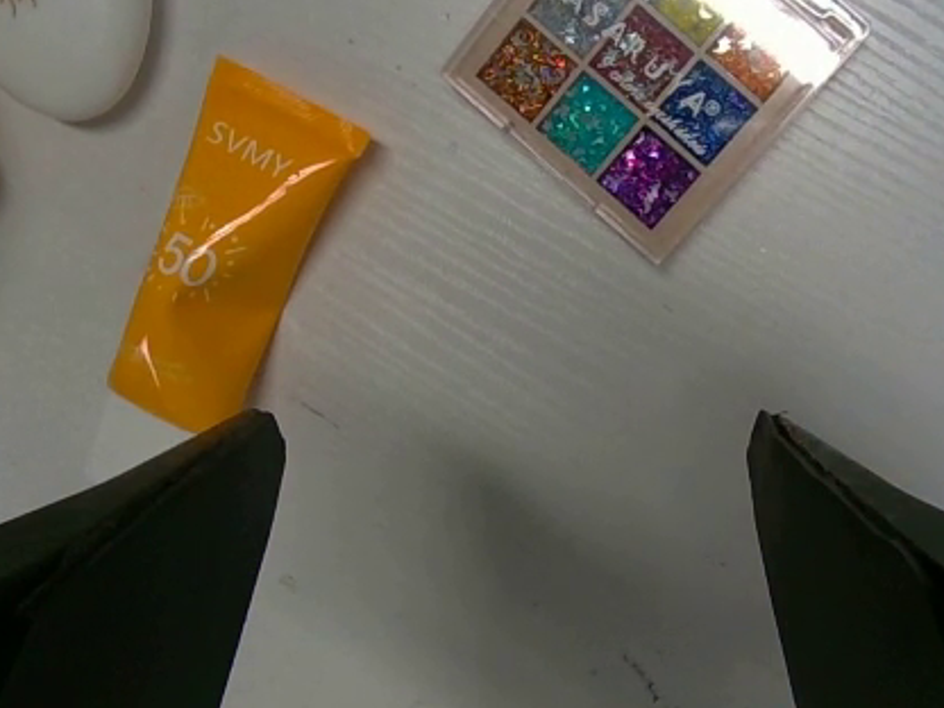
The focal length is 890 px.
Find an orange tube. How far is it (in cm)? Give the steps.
Pixel: (266, 164)
Endpoints: (147, 409), (296, 96)
Size in the image = √((296 - 147)² + (409 - 96)²) = 347 px
True size ≈ 8.7 cm
Depth = focal length × true size / size in the image = 890 × 8.7 / 347 = 22.3 cm
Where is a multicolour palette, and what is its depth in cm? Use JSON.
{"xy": [654, 44], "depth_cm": 20.6}
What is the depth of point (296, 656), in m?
0.258
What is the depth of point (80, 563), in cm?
8.6
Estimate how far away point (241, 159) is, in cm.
21.5
